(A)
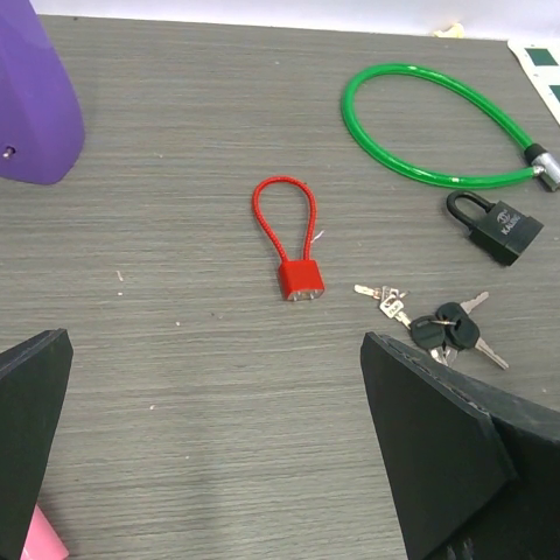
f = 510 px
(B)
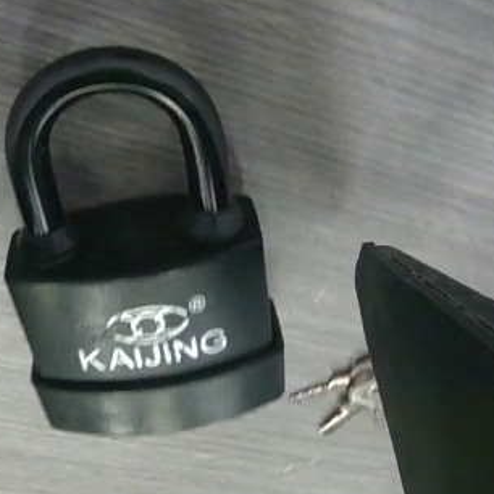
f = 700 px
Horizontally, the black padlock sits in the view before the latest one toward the right.
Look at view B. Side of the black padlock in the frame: left.
